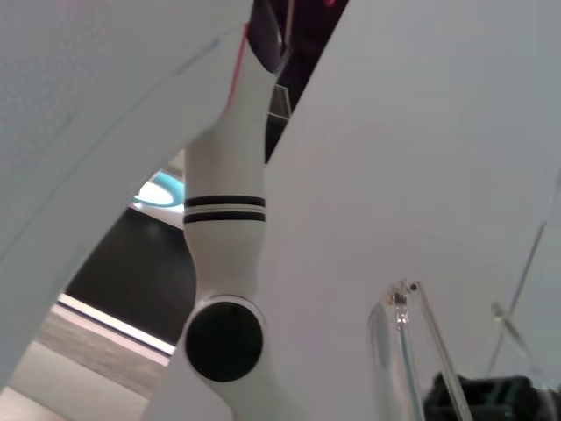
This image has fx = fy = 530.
Along the camera's viewing axis, the surface at (102, 255) is 204.2 in out.
Out of the surface at (357, 80) and the surface at (63, 244), the one further from the camera is the surface at (357, 80).
Given the surface at (198, 74) and the surface at (180, 281), the farther one from the lens is the surface at (180, 281).
Comparing the surface at (472, 227) with the surface at (216, 331), the object at greater depth is the surface at (472, 227).
